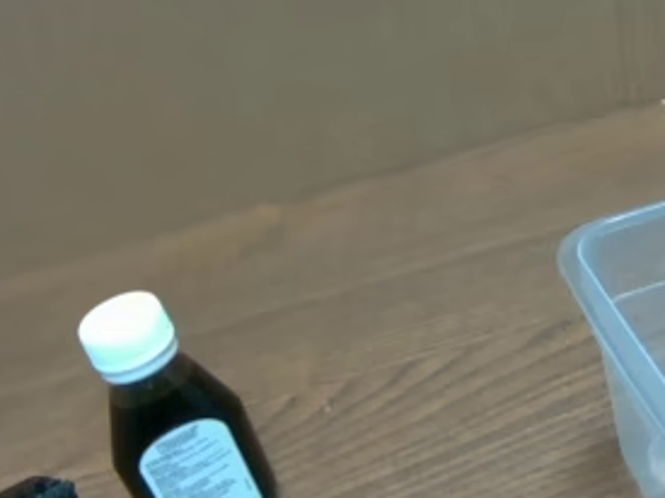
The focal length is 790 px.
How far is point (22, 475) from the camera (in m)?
0.39
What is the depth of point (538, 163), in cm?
56.7
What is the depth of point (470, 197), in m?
0.55
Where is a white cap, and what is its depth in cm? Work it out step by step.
Location: (124, 329)
Edges: (88, 357), (168, 317)
Apparent size = sqrt((168 - 88)^2 + (357 - 317)^2) = 89 px
Real size ≈ 3.0 cm
Depth = focal length * real size / apparent size = 790 * 3.0 / 89 = 26.6 cm
